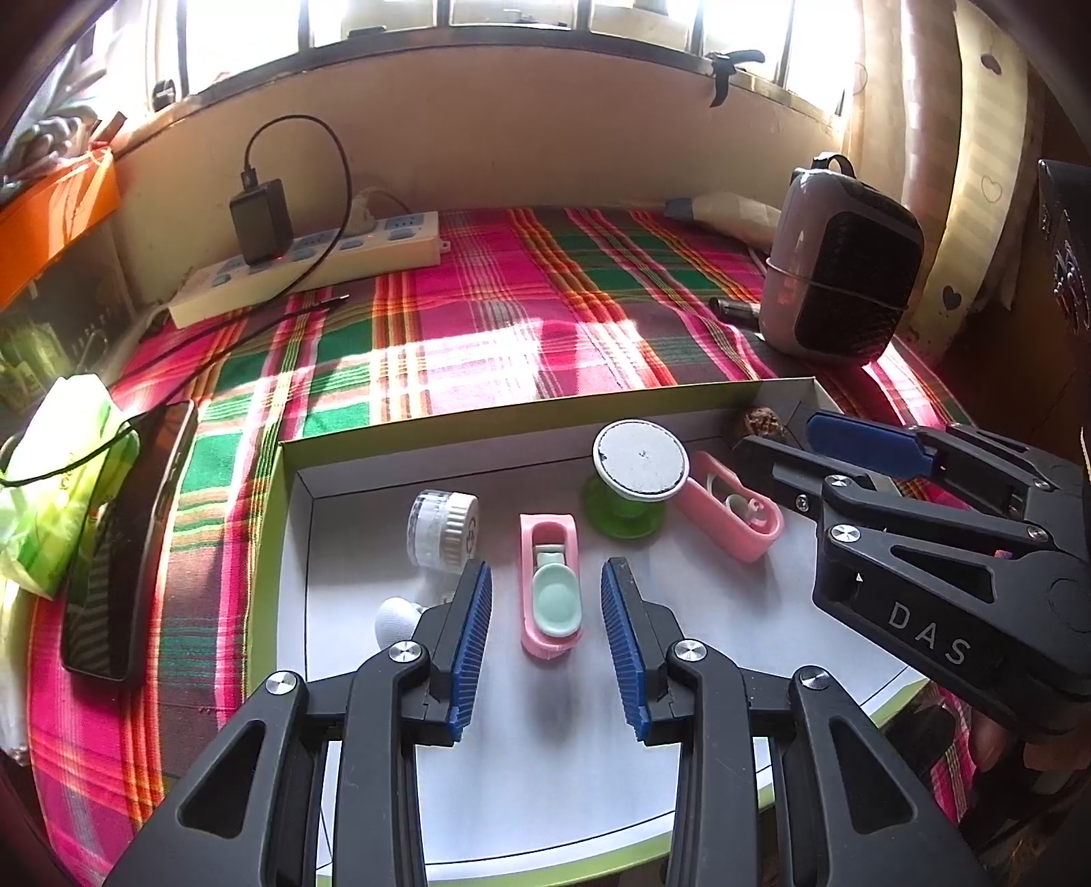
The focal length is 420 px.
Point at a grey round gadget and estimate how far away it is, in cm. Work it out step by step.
Pixel: (641, 460)
Opposite edges: (594, 445), (687, 477)
Size in the image = √((687 − 594)² + (477 − 445)²) = 98 px
Actual size ≈ 3.3 cm
Depth = focal length × actual size ÷ size in the image = 420 × 3.3 ÷ 98 = 14.1 cm
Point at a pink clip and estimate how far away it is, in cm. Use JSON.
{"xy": [744, 525], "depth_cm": 14.1}
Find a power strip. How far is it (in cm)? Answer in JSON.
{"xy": [403, 241], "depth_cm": 27.4}
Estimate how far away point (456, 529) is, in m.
0.124
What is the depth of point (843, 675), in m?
0.119
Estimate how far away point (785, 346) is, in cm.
23.6
